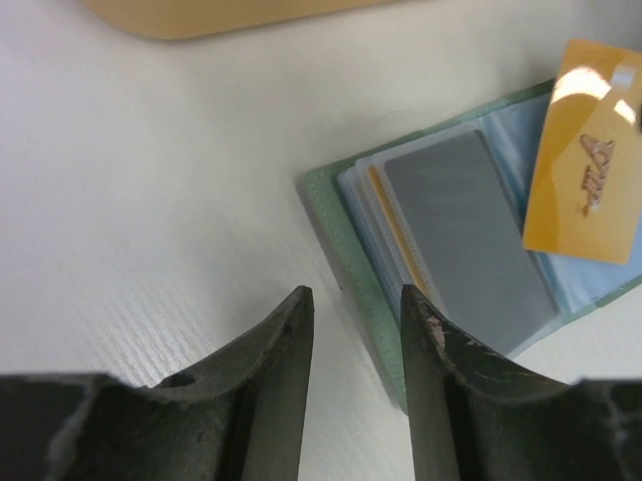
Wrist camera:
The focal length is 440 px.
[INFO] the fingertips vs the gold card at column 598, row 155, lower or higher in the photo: lower
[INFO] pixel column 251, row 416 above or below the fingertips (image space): below
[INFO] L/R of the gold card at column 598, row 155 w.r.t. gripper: right
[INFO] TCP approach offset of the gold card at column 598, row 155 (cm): 6.0
